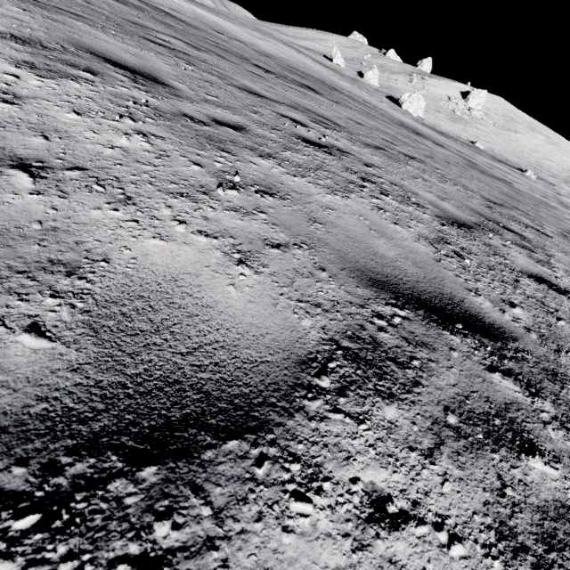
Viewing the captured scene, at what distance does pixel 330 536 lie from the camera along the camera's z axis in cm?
75

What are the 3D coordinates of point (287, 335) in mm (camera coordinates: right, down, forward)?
(9, 209, 1184)

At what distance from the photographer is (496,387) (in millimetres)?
1396

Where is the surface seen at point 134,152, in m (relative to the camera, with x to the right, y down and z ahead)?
(-0.99, -0.87, 1.87)

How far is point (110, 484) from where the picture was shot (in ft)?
2.24

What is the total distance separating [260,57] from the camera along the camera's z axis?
11.8 metres

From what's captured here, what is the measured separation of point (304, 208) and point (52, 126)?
1.69 m

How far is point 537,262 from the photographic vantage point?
148 inches

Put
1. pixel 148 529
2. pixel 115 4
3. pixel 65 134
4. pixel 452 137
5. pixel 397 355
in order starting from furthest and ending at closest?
pixel 452 137, pixel 115 4, pixel 65 134, pixel 397 355, pixel 148 529

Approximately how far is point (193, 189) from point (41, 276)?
100cm

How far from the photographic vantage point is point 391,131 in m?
10.2

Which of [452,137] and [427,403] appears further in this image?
[452,137]

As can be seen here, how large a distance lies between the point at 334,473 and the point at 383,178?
12.8 ft

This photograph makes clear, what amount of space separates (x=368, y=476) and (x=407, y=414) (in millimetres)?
313

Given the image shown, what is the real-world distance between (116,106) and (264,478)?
2.81 meters

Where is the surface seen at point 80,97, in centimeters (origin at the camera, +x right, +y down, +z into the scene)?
(-158, -145, 221)

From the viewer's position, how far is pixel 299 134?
4047mm

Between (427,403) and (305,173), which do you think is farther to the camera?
(305,173)

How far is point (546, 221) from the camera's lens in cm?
841

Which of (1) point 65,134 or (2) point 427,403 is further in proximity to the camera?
(1) point 65,134

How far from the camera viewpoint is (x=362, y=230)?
2.30 m

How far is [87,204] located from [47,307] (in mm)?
645

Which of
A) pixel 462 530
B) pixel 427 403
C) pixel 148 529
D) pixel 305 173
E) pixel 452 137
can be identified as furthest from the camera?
pixel 452 137
